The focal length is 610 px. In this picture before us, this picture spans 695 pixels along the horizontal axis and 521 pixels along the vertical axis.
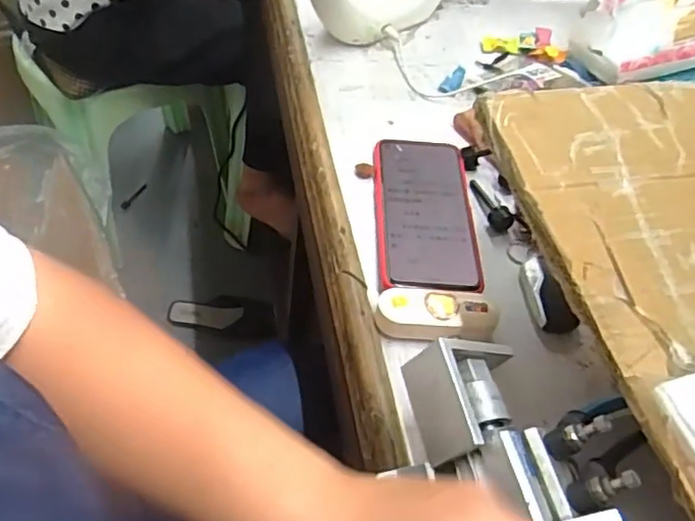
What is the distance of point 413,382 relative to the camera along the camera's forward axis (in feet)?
1.139

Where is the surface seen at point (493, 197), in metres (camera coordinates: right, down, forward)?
(0.126, -0.054, 0.537)

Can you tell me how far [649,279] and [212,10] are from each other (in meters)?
0.738

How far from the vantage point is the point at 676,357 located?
0.973ft

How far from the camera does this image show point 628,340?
0.304 metres

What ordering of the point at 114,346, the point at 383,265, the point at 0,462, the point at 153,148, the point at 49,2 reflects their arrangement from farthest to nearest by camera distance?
the point at 153,148, the point at 49,2, the point at 383,265, the point at 114,346, the point at 0,462

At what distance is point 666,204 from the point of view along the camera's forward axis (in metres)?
0.364

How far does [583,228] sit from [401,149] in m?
0.230

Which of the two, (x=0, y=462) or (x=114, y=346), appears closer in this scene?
(x=0, y=462)

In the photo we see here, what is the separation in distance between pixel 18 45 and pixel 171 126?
0.522 m

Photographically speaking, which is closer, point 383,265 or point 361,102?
point 383,265

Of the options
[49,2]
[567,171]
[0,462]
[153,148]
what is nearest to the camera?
[0,462]

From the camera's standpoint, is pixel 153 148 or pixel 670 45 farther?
pixel 153 148

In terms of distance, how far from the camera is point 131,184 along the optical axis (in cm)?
139.3

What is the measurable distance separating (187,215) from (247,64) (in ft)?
1.879

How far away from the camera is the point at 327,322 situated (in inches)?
20.92

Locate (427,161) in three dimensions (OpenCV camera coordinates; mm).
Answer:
(69, -86, 536)

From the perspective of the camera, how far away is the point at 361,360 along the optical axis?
43.2 centimetres

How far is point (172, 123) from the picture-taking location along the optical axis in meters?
1.508

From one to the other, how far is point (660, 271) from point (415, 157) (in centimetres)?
25.1

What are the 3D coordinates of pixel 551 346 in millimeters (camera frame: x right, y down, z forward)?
(148, 63, 452)

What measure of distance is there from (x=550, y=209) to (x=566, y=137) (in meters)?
0.064

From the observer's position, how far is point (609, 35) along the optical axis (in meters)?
0.600
